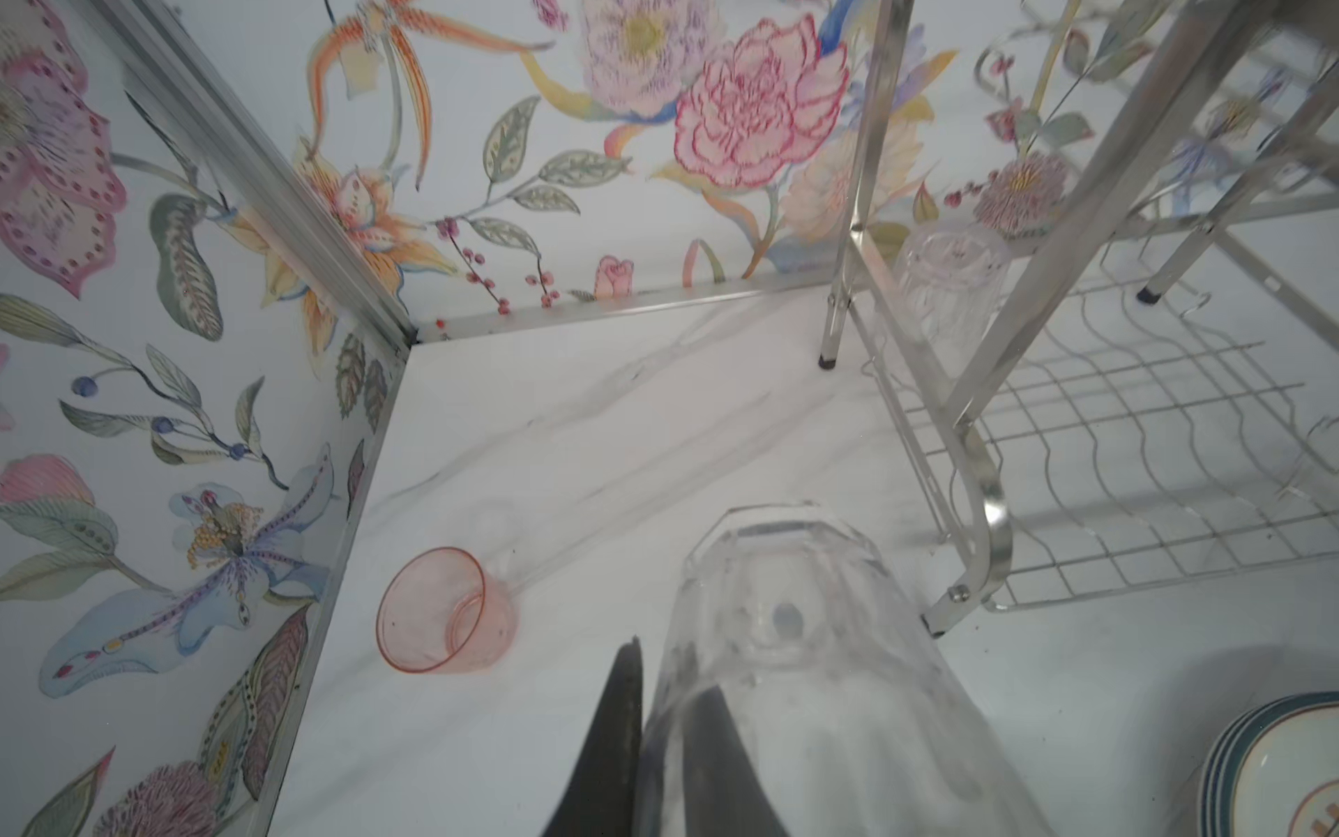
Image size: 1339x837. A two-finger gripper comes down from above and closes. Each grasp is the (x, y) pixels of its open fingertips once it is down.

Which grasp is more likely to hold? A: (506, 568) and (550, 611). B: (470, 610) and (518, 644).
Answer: B

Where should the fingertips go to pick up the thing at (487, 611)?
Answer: [[452, 631], [525, 644]]

